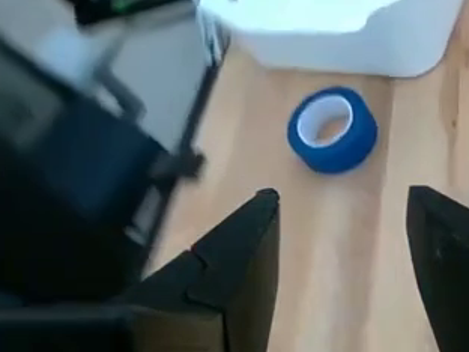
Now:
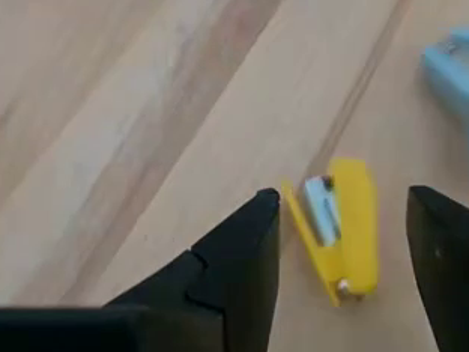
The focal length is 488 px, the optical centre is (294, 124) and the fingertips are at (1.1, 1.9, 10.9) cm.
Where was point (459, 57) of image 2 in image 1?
out of view
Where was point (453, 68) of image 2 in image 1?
out of view
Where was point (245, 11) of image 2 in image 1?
[364, 212]
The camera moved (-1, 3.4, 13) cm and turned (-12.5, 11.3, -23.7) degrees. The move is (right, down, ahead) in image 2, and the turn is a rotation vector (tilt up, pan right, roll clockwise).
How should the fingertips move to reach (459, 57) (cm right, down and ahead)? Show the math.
Same point in image 1: out of view, so can't triangulate
Depth by eye ≈ 16.2 cm
Right of the camera = (x - centre x) · depth / focal length = (459 - 294) · 16.2 / 488 = 5.5 cm
Down from the camera = (y - centre y) · depth / focal length = (57 - 124) · 16.2 / 488 = -2.2 cm
Offset = (right, down, depth) - fingertips = (5.5, -2.2, 16.2) - (1.1, 1.9, 10.9) = (4.4, -4.1, 5.3) cm
If I closed now, would that point be between the fingertips? no
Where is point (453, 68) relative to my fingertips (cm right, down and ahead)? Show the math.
Same point in image 1: out of view, so can't triangulate
Depth by eye ≈ 15.7 cm
Right of the camera = (x - centre x) · depth / focal length = (453 - 294) · 15.7 / 488 = 5.1 cm
Down from the camera = (y - centre y) · depth / focal length = (68 - 124) · 15.7 / 488 = -1.8 cm
Offset = (right, down, depth) - fingertips = (5.1, -1.8, 15.7) - (1.1, 1.9, 10.9) = (4.0, -3.7, 4.8) cm
If I closed now, would that point be between the fingertips? no
